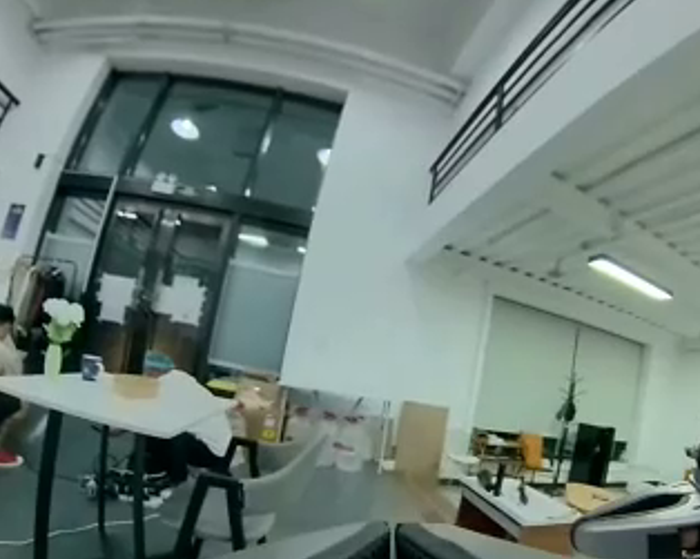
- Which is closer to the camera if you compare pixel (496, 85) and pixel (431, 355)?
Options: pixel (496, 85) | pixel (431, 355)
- pixel (496, 85)
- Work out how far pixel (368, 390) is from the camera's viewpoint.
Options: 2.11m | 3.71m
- 3.71m
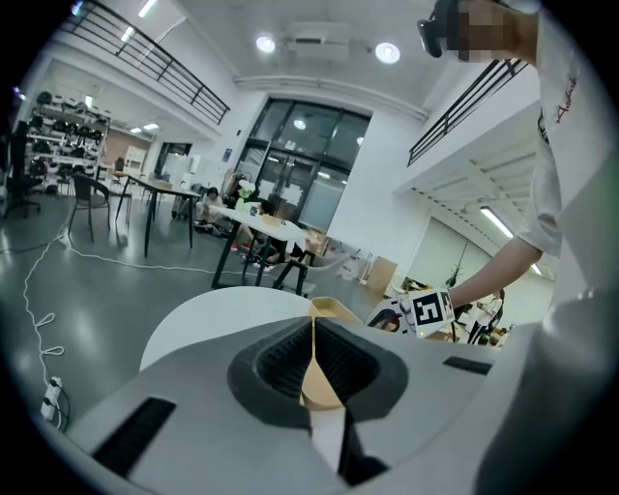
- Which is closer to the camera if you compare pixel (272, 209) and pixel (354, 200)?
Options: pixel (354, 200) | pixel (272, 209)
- pixel (354, 200)
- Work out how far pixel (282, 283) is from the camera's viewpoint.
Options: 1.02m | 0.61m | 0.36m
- 1.02m
